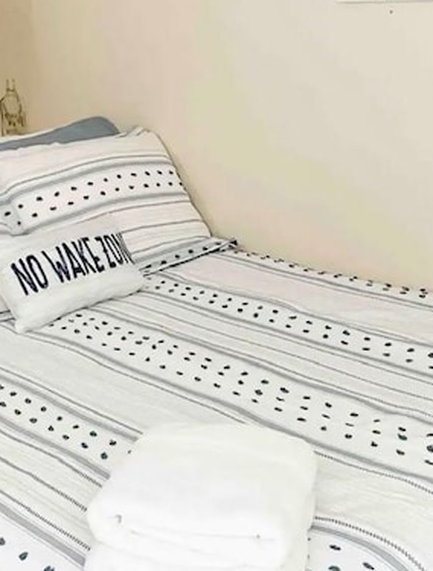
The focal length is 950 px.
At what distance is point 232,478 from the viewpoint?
1.27 meters

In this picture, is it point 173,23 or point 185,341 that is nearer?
point 185,341

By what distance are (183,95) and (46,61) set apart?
1.88 feet

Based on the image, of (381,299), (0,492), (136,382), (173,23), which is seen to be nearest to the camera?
(0,492)

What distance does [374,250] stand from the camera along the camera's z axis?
243cm

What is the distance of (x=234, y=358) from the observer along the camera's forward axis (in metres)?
1.95

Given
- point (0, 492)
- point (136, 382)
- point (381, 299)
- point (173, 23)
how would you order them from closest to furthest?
point (0, 492)
point (136, 382)
point (381, 299)
point (173, 23)

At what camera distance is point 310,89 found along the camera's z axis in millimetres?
2417

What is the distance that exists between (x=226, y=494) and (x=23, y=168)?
144cm

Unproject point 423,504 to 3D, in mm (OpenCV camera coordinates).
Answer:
(298, 317, 1414)

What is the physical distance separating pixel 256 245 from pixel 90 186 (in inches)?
20.1

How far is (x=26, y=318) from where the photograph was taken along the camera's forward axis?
2.15 metres

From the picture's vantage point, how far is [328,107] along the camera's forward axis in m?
2.39

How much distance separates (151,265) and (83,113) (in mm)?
698

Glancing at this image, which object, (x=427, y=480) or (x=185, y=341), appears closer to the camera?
(x=427, y=480)

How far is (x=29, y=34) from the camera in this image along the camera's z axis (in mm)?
3009

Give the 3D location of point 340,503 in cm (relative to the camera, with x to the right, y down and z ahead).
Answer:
(18, 32, 141)

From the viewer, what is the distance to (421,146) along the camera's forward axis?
2.26 metres

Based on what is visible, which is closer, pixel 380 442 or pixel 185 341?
pixel 380 442

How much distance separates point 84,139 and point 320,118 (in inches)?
28.7

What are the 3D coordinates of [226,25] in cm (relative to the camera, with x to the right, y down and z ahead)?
(3, -70, 252)

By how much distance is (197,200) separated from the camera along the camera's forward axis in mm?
2786

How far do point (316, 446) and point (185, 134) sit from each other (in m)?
1.38
